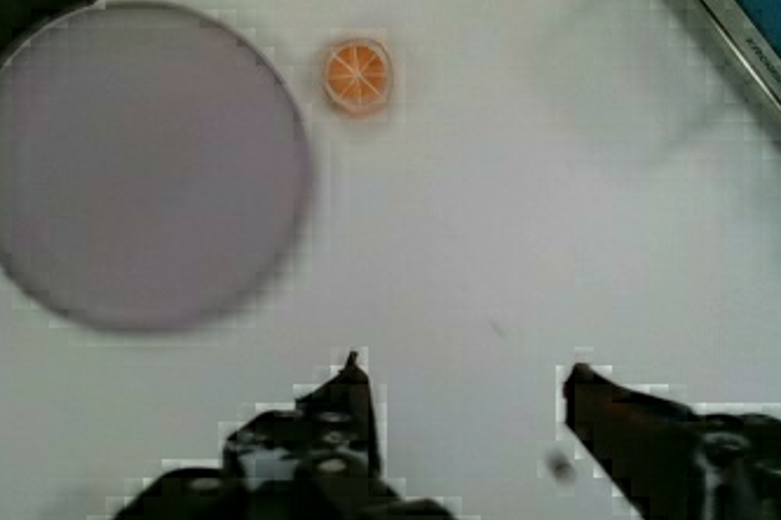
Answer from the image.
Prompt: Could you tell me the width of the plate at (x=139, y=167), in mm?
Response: 243

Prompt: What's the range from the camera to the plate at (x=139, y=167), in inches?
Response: 20.6

